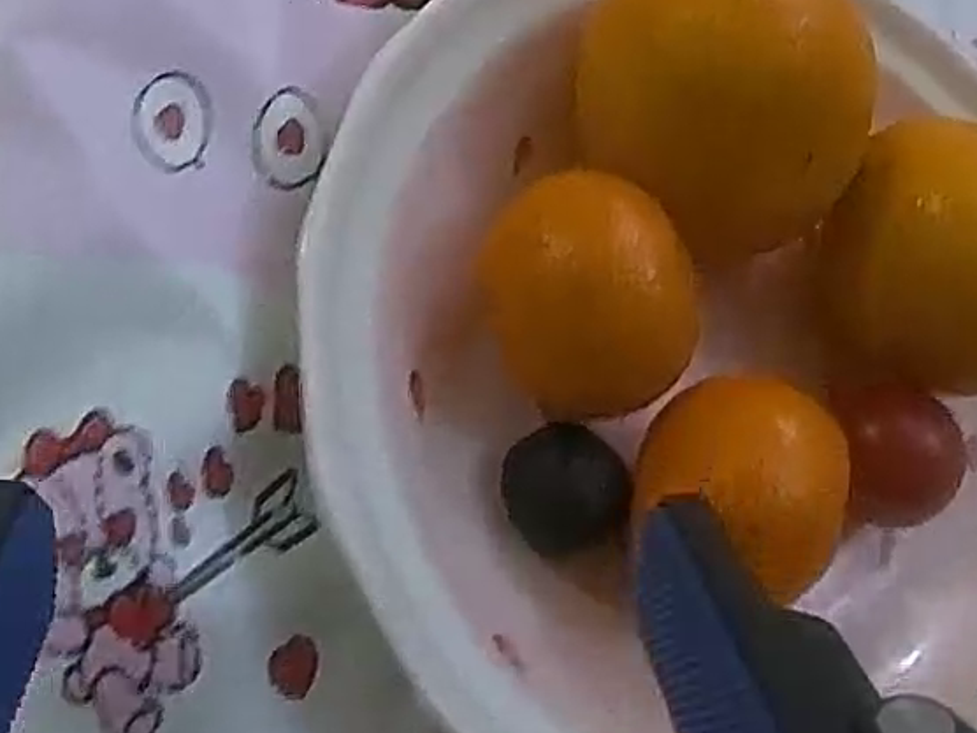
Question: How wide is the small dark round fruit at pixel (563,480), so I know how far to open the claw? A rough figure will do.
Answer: 0.02 m

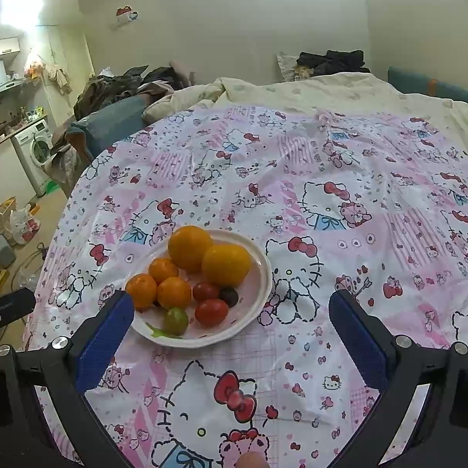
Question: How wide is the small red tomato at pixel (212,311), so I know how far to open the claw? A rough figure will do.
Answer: 0.04 m

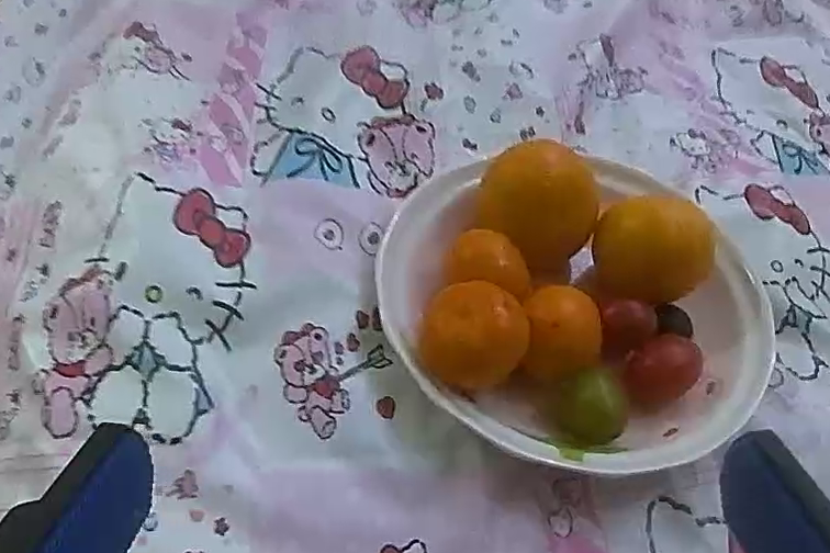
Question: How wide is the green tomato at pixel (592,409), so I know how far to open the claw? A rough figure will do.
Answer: 0.03 m

